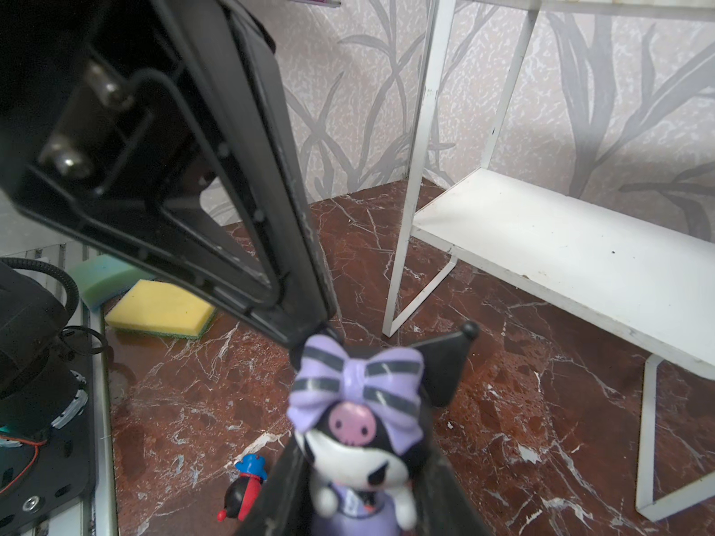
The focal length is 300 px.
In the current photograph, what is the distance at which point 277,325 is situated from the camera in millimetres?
82

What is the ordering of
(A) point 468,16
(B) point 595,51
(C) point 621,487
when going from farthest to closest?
1. (A) point 468,16
2. (B) point 595,51
3. (C) point 621,487

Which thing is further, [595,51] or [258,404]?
[595,51]

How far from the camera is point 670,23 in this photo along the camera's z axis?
415 millimetres

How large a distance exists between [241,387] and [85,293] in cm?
24.8

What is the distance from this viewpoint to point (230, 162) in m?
0.068

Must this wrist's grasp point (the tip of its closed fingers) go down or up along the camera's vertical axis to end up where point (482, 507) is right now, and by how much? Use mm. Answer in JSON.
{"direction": "down", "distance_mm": 149}

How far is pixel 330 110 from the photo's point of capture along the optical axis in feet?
2.139

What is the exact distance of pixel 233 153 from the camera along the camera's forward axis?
0.220ft

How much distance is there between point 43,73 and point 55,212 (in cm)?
2.9

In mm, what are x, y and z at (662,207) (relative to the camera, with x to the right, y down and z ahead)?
(479, -89, 474)

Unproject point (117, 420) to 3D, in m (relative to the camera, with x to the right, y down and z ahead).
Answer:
(-0.243, 0.144, 0.304)

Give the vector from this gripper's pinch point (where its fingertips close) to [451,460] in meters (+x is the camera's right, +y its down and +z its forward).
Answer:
(0.093, 0.126, 0.201)

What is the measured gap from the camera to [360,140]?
73.1cm

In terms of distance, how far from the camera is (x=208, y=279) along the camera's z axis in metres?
0.081

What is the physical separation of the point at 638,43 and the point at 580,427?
51.4 centimetres

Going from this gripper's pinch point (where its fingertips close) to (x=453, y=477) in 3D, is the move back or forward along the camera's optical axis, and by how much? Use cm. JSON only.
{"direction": "back", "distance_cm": 2.3}

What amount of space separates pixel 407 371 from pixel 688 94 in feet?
2.037

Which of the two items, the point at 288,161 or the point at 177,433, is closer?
the point at 288,161

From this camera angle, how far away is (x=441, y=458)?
78 millimetres

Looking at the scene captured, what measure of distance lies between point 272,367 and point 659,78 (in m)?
0.655

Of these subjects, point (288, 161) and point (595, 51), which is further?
point (595, 51)

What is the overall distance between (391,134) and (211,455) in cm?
72.8

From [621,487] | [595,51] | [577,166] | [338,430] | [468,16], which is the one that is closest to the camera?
[338,430]

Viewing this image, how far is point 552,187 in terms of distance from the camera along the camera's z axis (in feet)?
1.957

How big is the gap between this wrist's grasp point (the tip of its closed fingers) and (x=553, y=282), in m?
0.224

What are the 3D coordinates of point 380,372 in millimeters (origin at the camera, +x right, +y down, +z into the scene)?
(5, 23, 69)
